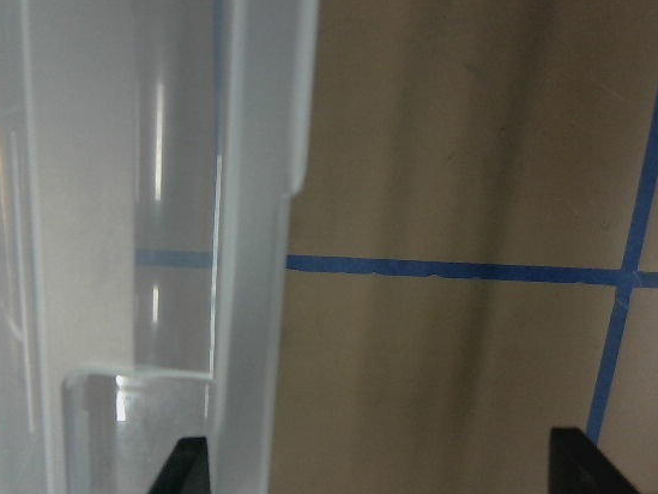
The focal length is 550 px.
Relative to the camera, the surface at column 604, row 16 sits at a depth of 0.284 m.
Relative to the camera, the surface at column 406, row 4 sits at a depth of 0.283 m.
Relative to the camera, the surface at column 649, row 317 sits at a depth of 0.335 m.
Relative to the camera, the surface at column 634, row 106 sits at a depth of 0.298 m.
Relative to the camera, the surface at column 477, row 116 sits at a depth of 0.300 m.
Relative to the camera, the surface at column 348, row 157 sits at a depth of 0.307 m.
